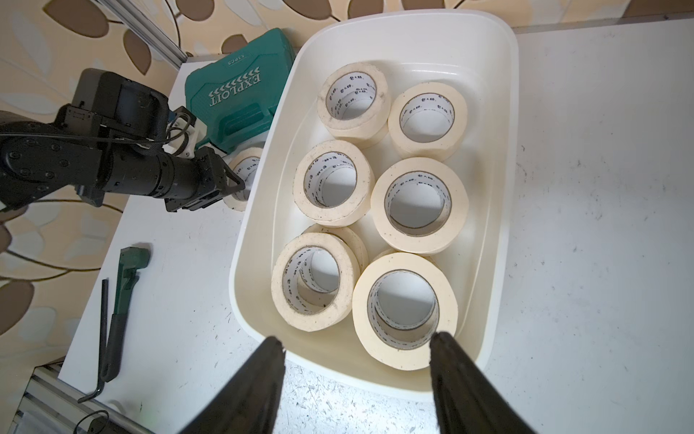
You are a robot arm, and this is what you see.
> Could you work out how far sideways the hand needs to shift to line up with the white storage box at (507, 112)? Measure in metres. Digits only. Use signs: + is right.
0.187
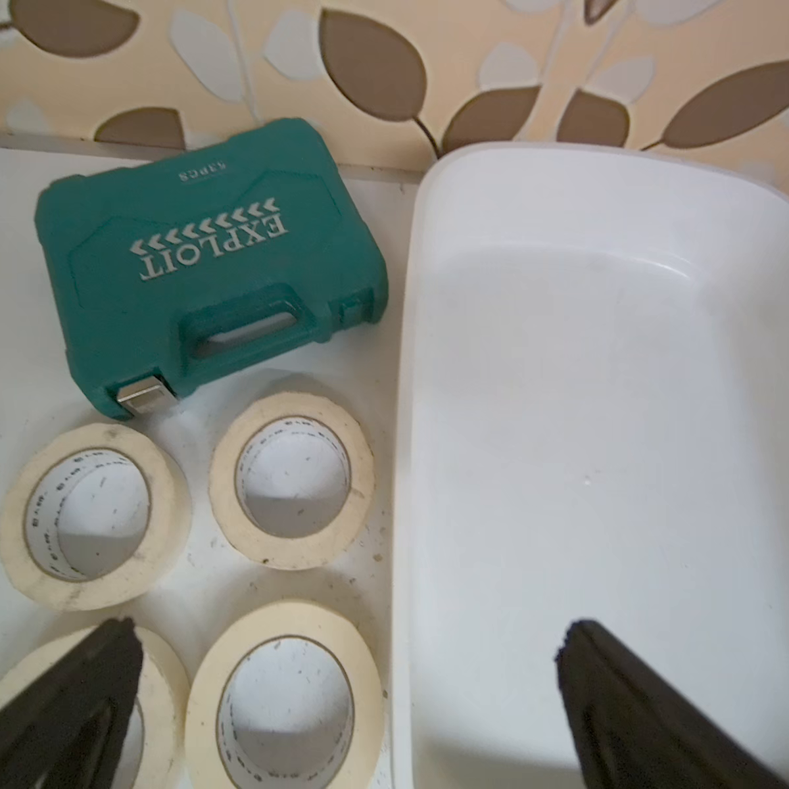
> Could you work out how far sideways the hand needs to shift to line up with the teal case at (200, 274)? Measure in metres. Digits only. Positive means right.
-0.114
